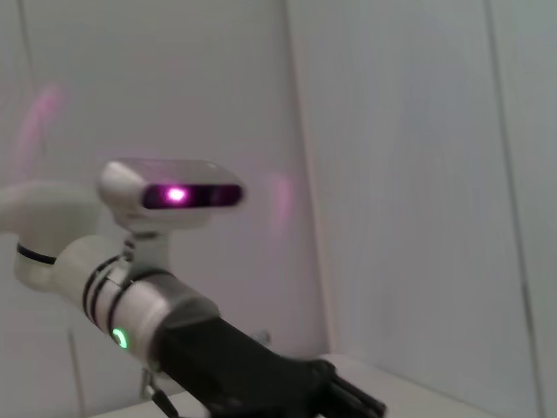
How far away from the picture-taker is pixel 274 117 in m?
0.848

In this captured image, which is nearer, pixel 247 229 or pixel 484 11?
pixel 484 11

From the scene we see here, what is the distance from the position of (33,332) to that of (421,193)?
49.8 centimetres

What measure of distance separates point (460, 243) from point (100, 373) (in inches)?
18.93

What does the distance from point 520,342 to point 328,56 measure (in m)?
0.437

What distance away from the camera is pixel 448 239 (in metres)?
0.617

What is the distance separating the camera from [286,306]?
86.3cm

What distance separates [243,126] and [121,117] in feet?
0.552

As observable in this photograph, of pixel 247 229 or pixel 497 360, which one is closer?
pixel 497 360

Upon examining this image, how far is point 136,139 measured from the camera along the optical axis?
2.517ft

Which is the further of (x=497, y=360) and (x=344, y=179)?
(x=344, y=179)

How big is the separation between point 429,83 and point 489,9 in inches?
4.01

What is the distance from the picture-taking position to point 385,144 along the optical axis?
2.282ft

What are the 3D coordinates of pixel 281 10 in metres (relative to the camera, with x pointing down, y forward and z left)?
(-0.291, 0.849, -0.004)

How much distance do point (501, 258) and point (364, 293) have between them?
0.257m

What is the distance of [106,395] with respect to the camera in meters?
0.763

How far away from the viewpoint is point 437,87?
23.66 inches

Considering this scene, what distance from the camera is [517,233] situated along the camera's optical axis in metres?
0.533

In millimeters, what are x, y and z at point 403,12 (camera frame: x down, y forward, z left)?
(-214, 635, -136)

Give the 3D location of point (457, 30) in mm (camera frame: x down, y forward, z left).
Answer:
(-175, 567, -175)

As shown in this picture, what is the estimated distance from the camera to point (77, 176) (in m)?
0.739
